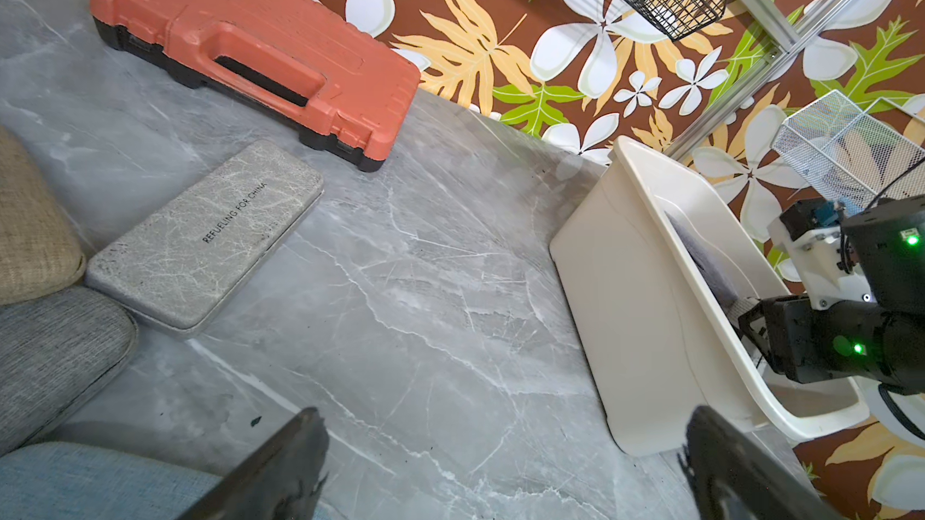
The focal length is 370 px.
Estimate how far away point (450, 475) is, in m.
0.286
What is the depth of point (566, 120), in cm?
77.2
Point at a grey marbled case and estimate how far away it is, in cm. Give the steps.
Pixel: (173, 269)
Edge pixels: (130, 308), (286, 153)
Size in pixels = sqrt((286 - 130)^2 + (308 - 153)^2) = 220 px
True size: about 15.6 cm
Distance = focal length * true size / size in pixels = 370 * 15.6 / 220 = 26.2 cm
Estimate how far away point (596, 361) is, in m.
0.418
